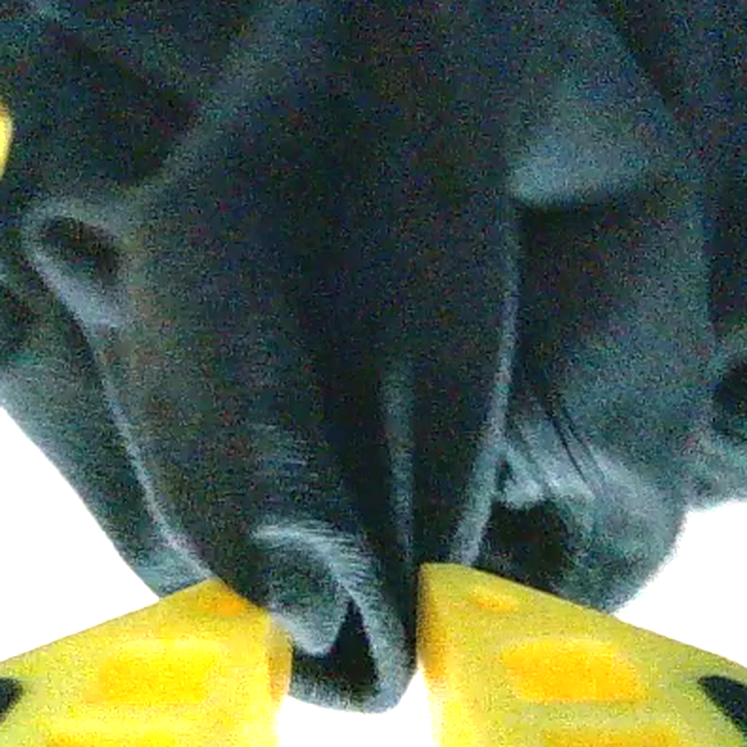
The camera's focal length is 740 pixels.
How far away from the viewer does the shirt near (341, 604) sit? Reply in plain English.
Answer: The depth is 8.1 centimetres.
